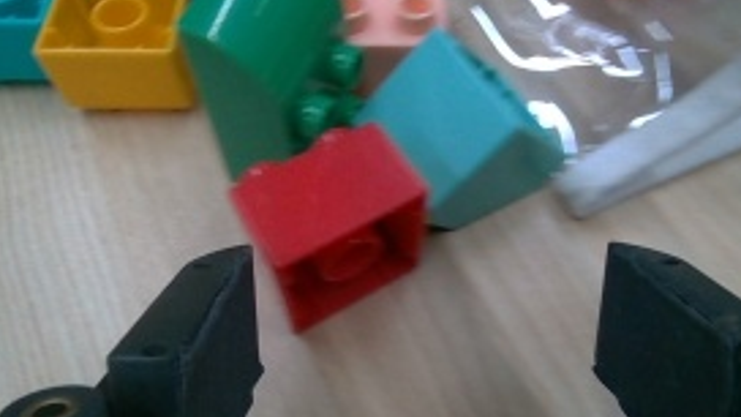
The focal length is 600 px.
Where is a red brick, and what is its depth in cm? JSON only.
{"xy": [336, 224], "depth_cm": 10.3}
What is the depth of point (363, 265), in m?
0.121
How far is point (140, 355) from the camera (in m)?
0.064
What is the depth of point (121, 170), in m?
0.146
